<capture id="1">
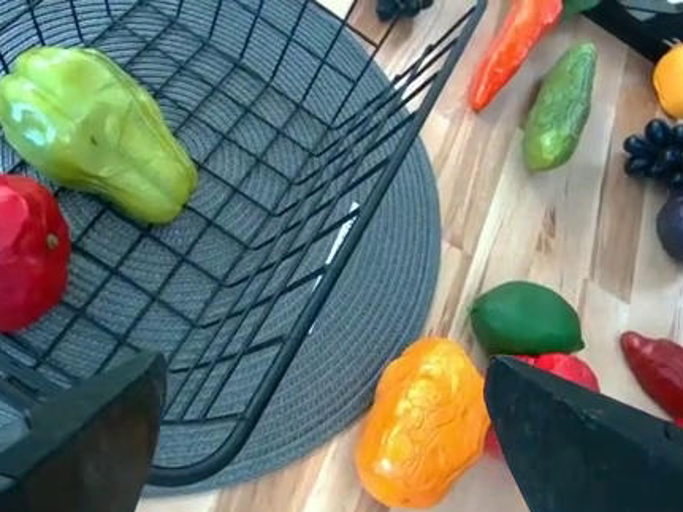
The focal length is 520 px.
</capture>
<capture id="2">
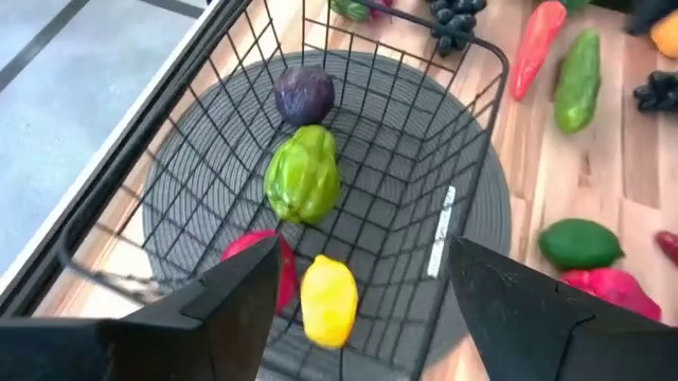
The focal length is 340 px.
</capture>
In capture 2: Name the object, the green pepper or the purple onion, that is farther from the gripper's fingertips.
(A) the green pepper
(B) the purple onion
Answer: (B) the purple onion
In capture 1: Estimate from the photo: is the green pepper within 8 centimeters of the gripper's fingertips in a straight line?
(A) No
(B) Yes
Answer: (A) No
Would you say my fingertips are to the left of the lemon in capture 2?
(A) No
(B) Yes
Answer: (A) No
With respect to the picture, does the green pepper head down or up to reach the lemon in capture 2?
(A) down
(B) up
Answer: (A) down
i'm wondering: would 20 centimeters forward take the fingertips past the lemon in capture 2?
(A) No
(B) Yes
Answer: (B) Yes
